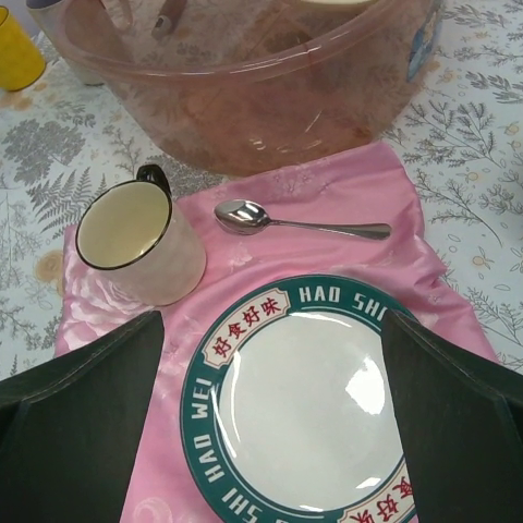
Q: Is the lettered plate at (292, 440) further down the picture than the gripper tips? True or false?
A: True
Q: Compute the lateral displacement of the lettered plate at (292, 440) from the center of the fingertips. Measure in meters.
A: Right 0.014 meters
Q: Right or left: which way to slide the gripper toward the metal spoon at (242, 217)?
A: Left
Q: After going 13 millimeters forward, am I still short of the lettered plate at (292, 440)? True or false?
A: True
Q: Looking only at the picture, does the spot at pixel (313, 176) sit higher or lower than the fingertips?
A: Higher
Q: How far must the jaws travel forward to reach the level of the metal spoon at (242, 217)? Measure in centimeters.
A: 22.3 centimeters
